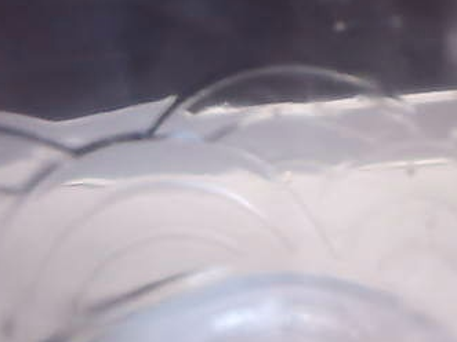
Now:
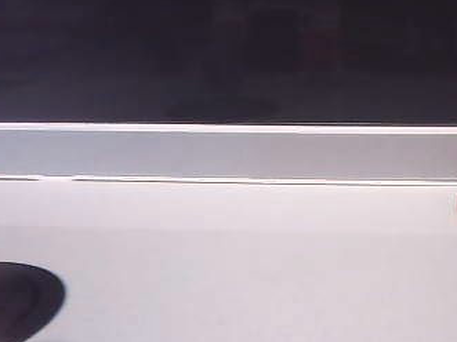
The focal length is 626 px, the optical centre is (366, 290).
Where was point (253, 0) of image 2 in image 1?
out of view
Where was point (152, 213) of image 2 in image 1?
[371, 223]
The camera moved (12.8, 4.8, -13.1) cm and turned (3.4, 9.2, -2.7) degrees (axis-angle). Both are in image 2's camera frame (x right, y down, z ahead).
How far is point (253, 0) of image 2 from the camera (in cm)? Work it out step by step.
Match in image 1: out of view, so can't triangulate
Estimated depth ≈ 60.8 cm
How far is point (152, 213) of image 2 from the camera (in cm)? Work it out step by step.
Match in image 1: (371, 223)
Lens distortion: small
Without the rotation = (371, 223) rotated by (-3.4, -9.2, 2.7) degrees = (272, 258)
Disparity in x = 272 - 152 = 120 px
Pixels from centre = 272 - 366 = -94 px
Depth = (focal length × move right - pixels from centre × move ahead) / disparity = (626 × 12.8 - (-94) × (-13.1)) / 120 = (8012.8 - 1231.4) / 120 = 6781.4 / 120 = 56.5 cm
